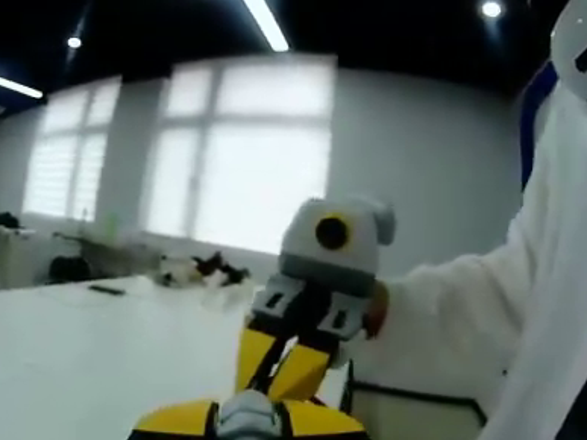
Question: camera to the point at (200, 11) distance pls
I need it in m.
Answer: 2.34

Question: How far from the camera would you say the point at (463, 308) is in m?
Answer: 0.32

Question: Order the point at (452, 316) and the point at (191, 210) by distance to the camera: which is closest?
Answer: point at (452, 316)

Question: Check whether the distance from the camera to the point at (381, 402) exceeds 1 m. Reply YES or NO.
Answer: YES

Question: Tell me how far into the scene the point at (202, 251) sits, measured from the camera. I need it in m.
Answer: 2.58

Question: What's the distance from my viewpoint to the point at (108, 113) in m?
Answer: 2.90

